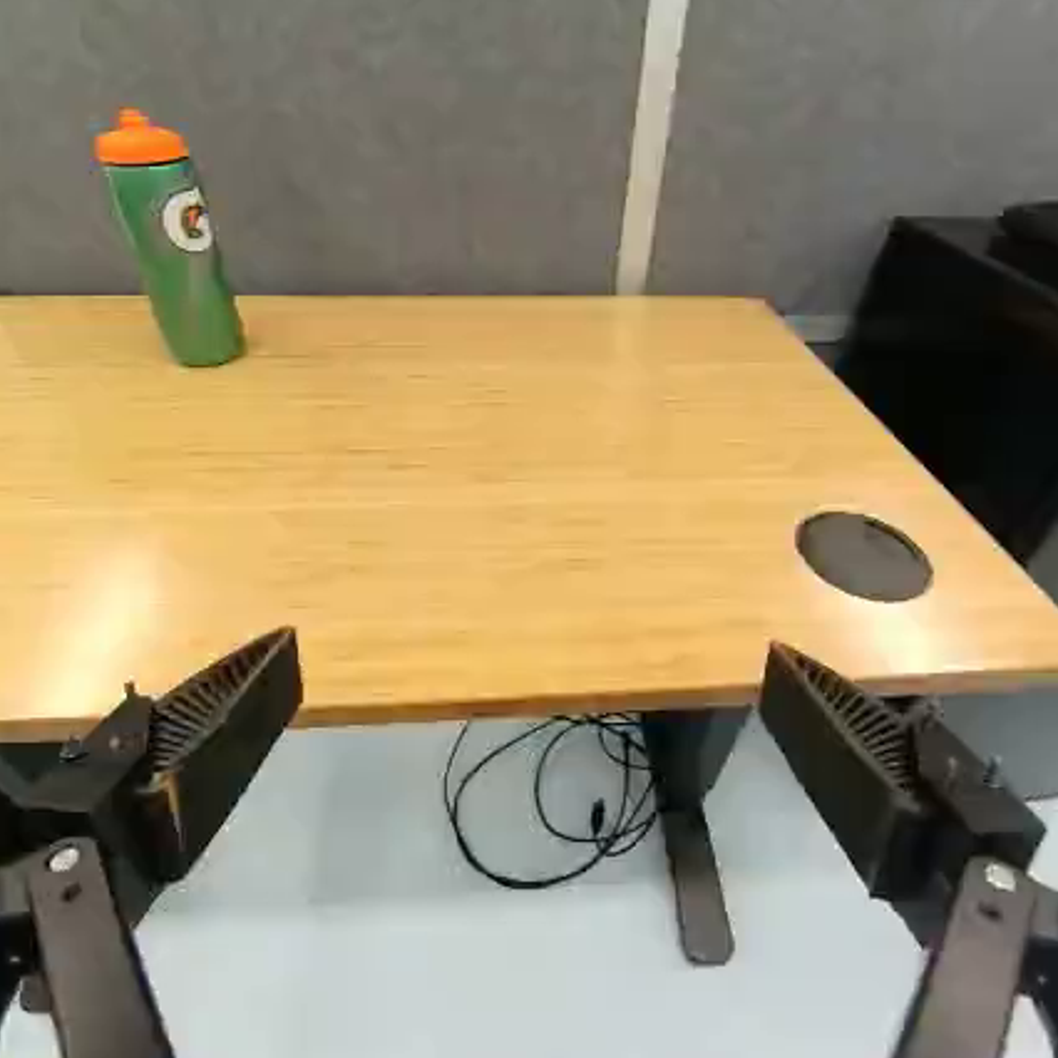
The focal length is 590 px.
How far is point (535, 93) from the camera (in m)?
0.68
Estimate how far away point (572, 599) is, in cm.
39.7
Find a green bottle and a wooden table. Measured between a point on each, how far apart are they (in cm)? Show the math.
Green bottle: at (185, 262), depth ≈ 55.5 cm
Wooden table: at (458, 445), depth ≈ 52.6 cm
Difference across the image ≈ 31.5 cm
Depth difference = 55.5 - 52.6 = 2.9 cm
Distance = sqrt(difference across the image^2 + depth difference^2) = sqrt(31.5^2 + 2.9^2) = 31.6 cm
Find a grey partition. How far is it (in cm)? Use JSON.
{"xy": [383, 100], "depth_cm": 66.9}
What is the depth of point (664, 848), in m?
0.91
